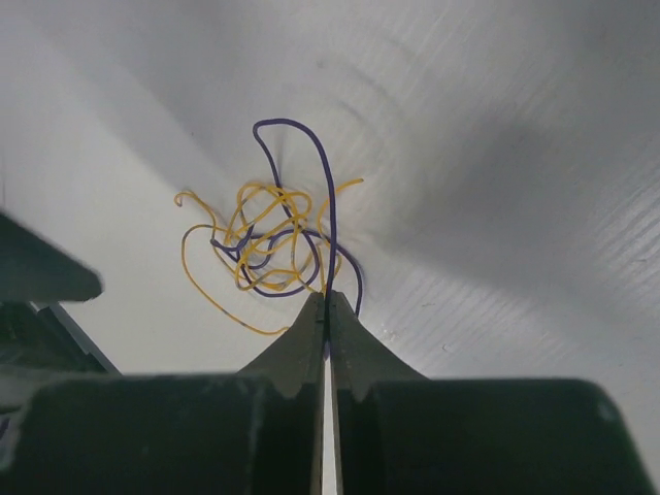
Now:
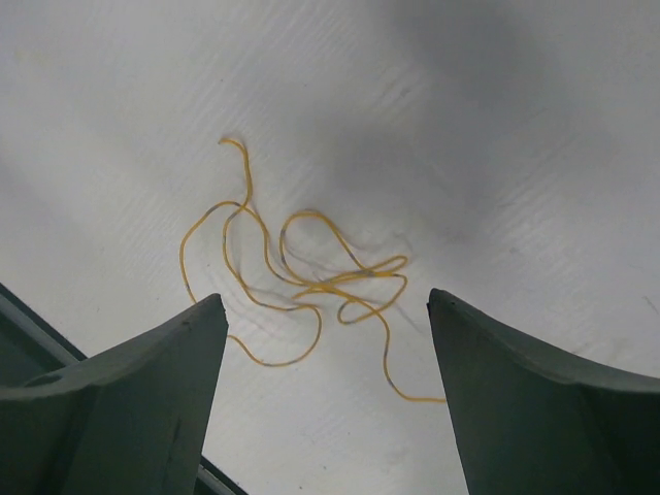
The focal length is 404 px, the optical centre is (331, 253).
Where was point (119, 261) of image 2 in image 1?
[166, 342]
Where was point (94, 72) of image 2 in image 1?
[133, 210]
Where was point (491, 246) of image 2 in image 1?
[425, 341]
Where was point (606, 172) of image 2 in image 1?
[511, 273]
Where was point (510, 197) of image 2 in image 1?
[429, 296]
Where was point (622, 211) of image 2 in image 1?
[539, 310]
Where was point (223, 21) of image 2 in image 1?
[196, 170]
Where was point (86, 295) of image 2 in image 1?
[151, 366]
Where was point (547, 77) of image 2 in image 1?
[430, 191]
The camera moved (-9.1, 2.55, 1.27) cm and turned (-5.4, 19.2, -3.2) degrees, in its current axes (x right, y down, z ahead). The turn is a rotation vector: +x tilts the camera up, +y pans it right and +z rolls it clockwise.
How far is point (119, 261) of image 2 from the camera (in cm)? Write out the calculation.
Same point in image 1: (166, 342)
Lens distortion: small
With the camera's turn undone = (166, 342) rotated by (5.4, -19.2, 3.2) degrees = (-25, 303)
Parallax in x = -25 - 119 = -144 px
Pixels from centre = -25 - 331 = -356 px
Depth = (focal length × move right - pixels from centre × move ahead) / parallax = (404 × (-9.1) - (-356) × 1.27) / (-144) = (-3676.4 - (-452.12)) / (-144) = -3224.28 / (-144) = 22.4 cm
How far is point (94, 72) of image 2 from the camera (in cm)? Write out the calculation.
Same point in image 1: (133, 210)
Lens distortion: small
With the camera's turn undone = (133, 210) rotated by (5.4, -19.2, 3.2) degrees = (-79, 134)
Parallax in x = -79 - 94 = -173 px
Pixels from centre = -79 - 331 = -410 px
Depth = (focal length × move right - pixels from centre × move ahead) / parallax = (404 × (-9.1) - (-410) × 1.27) / (-173) = (-3676.4 - (-520.7)) / (-173) = -3155.7 / (-173) = 18.2 cm
